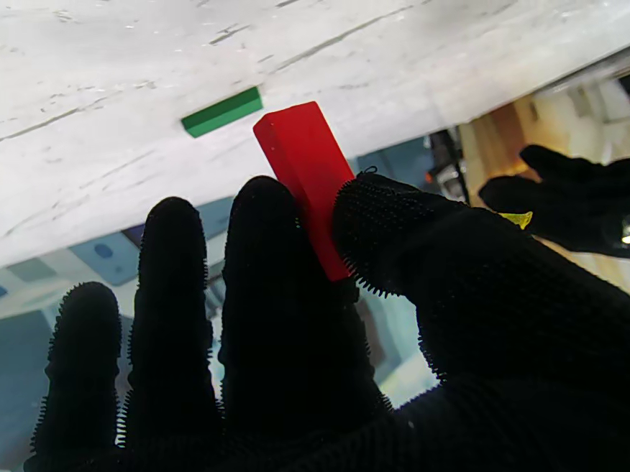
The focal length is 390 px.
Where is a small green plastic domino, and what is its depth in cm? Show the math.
Pixel: (225, 112)
Opposite edges: (185, 129), (260, 96)
Size in pixels = √((260 - 185)² + (129 - 96)²) = 82 px
Actual size ≈ 4.1 cm
Distance = focal length · actual size / size in pixels = 390 · 4.1 / 82 = 19.5 cm
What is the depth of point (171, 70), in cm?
14.9
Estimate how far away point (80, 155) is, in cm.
19.5
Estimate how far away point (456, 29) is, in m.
0.23
